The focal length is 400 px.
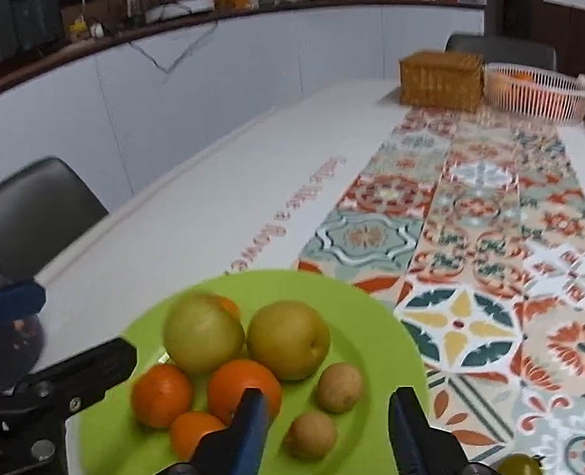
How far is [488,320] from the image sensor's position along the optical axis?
26.3 cm

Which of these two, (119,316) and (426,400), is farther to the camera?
(119,316)

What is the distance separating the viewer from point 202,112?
133.0cm

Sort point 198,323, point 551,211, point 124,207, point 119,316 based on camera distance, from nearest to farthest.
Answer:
point 198,323, point 119,316, point 551,211, point 124,207

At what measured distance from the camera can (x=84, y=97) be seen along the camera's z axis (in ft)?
2.985

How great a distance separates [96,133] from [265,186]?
0.730 metres

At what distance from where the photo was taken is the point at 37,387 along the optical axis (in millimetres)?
100

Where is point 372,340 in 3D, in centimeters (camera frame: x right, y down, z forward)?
(5.0, 6.5, 24.3)

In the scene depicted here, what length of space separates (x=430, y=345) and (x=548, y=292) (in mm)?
123

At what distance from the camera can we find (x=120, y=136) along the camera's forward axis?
1.050 m

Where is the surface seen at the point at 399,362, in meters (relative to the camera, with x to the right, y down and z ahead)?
(0.064, 0.074, 0.222)

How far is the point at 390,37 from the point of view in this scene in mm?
1633

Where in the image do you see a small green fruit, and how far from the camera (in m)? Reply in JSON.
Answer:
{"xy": [522, 470], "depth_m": 0.145}

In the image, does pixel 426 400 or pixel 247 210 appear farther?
pixel 247 210

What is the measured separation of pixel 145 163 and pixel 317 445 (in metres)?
1.129

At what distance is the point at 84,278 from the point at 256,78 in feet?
4.488

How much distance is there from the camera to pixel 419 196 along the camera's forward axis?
1.413ft

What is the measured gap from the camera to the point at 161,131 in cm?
118.4
